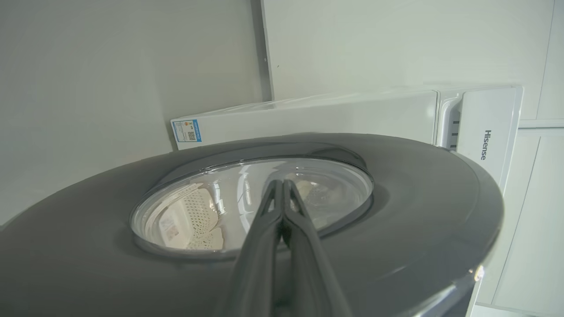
Is it the case that point column 102, row 11 is closer to the camera than point column 362, row 30? Answer in JSON.
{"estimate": true}
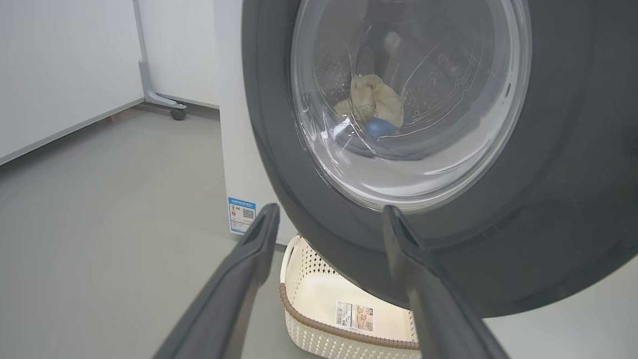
Is it the case that point column 107, row 134 is closer to the camera than point column 121, row 241? Answer in JSON.
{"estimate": false}
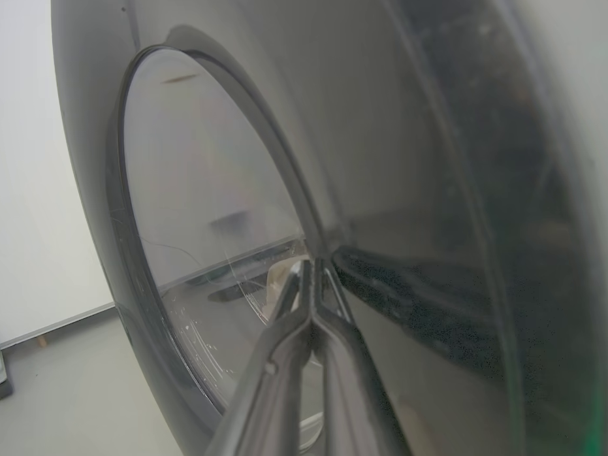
Is it the case that point column 68, row 185 is closer to the camera than point column 1, row 115? Answer in JSON.
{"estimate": false}
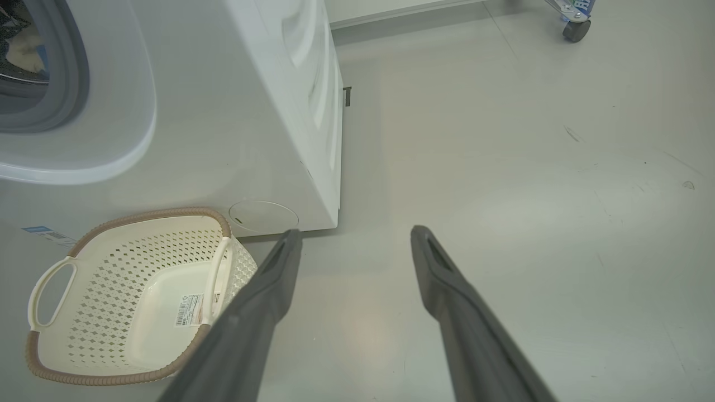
Is it the case that point column 648, row 25 is closer to the camera than point column 654, row 196? Answer in JSON.
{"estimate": false}
